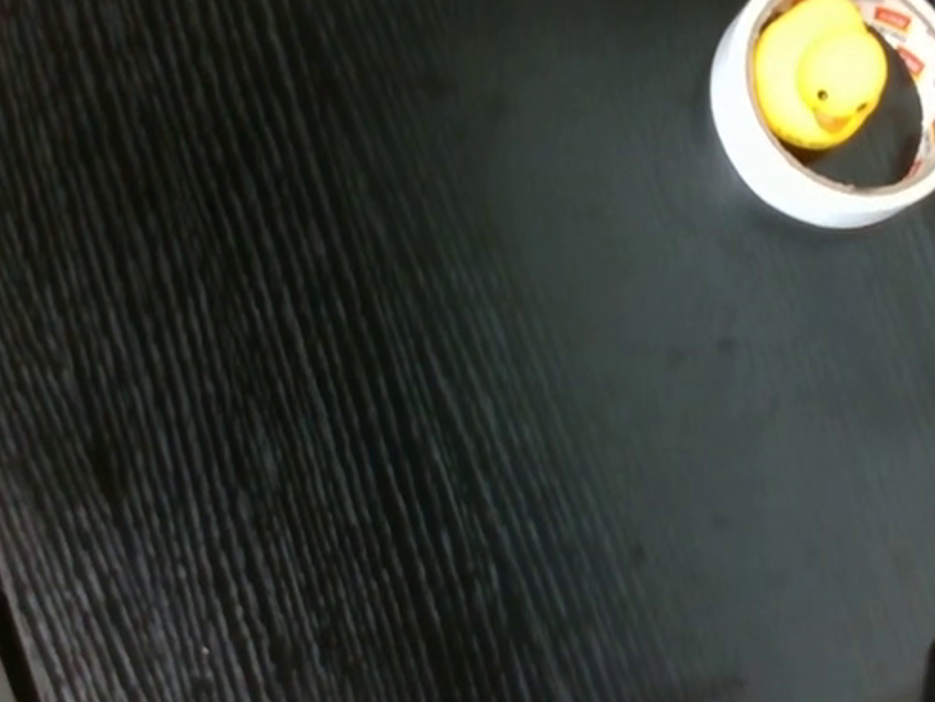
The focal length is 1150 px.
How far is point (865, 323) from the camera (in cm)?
40.9
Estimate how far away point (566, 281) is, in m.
0.38
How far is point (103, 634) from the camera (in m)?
0.33
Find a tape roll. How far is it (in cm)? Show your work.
Location: (890, 6)
Endpoints: (748, 3), (934, 190)
Span in the image = sqrt((934 - 748)**2 + (190 - 3)**2) = 264 px
Physical span ~ 9.1 cm
Distance = focal length * physical span / span in the image = 1150 * 9.1 / 264 = 39.6 cm
